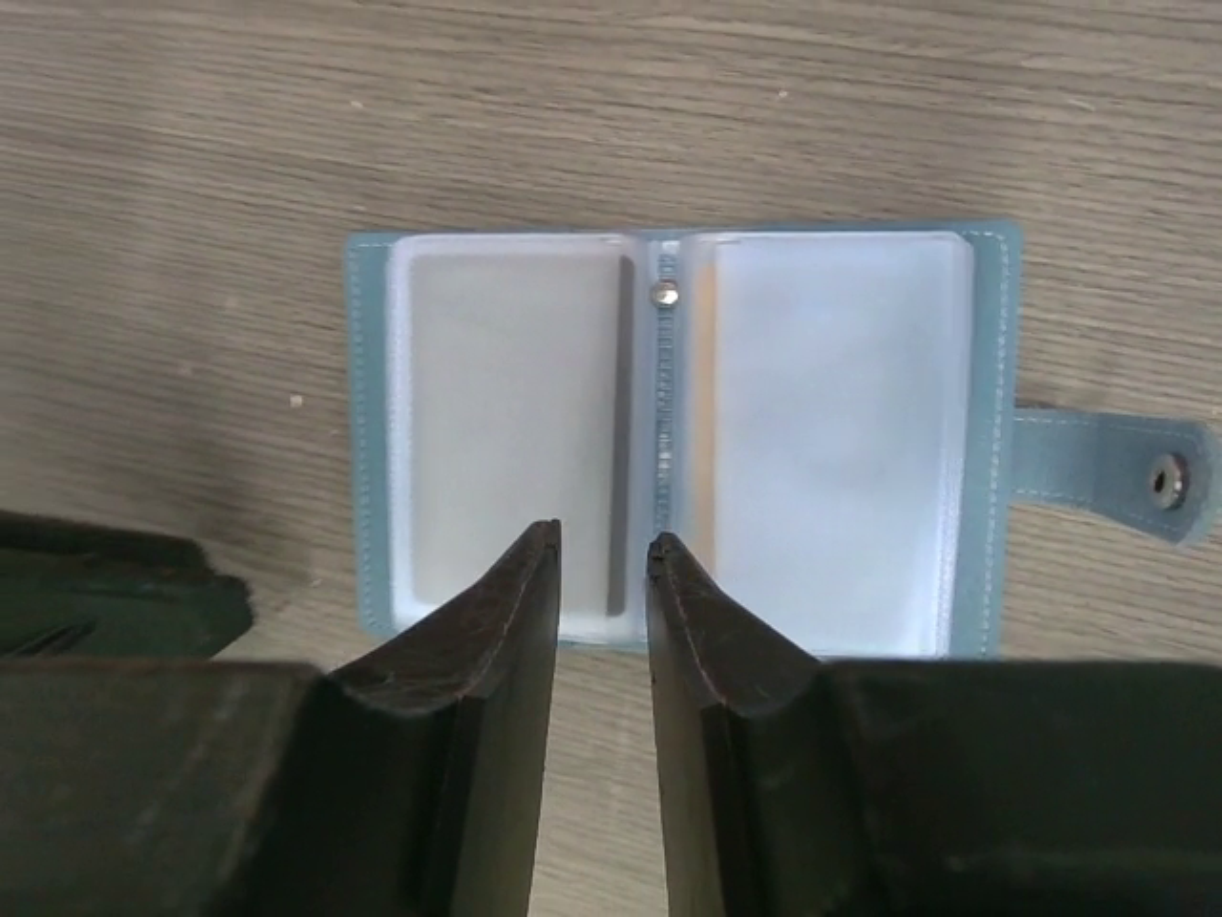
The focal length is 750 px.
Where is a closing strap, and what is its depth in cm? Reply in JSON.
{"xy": [1142, 472], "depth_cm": 14.1}
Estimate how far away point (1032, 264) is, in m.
0.166
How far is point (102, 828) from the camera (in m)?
0.030
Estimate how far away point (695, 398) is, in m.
0.177
